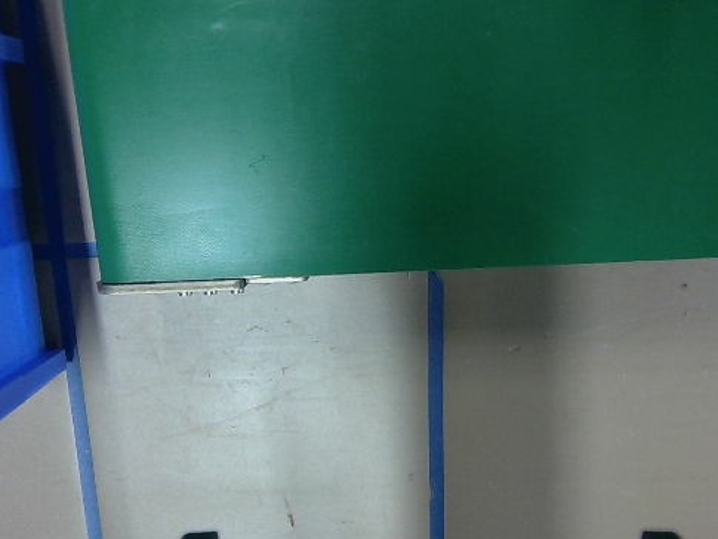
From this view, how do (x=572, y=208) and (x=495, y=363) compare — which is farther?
(x=495, y=363)

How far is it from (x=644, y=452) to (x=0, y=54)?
47.4cm

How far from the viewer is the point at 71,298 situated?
458 millimetres

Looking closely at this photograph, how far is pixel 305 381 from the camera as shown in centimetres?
46.4

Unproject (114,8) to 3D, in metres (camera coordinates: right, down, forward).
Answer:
(-0.124, -0.132, 0.362)

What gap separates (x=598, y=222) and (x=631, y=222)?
0.058ft

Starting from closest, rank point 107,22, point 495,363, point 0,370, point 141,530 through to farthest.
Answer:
1. point 107,22
2. point 0,370
3. point 495,363
4. point 141,530

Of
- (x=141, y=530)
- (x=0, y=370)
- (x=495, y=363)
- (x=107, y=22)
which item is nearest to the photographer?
(x=107, y=22)

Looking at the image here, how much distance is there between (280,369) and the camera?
463mm

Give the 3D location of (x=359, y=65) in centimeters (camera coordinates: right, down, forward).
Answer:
(0.0, -10.6, 36.4)

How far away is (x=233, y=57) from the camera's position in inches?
14.38

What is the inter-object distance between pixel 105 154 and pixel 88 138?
0.040ft

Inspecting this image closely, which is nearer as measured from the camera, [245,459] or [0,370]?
[0,370]

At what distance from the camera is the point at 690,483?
469 mm

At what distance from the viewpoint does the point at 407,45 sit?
362 millimetres

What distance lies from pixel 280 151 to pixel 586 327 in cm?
23.0

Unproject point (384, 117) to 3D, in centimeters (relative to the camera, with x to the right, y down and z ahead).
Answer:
(1.3, -8.0, 36.8)

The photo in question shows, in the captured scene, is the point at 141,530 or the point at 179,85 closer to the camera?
the point at 179,85

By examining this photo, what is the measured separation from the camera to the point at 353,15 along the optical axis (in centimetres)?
36.0

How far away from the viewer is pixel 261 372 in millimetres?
464

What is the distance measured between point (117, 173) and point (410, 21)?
0.569 feet

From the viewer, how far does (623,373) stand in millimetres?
455

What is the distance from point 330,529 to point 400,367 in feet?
0.426
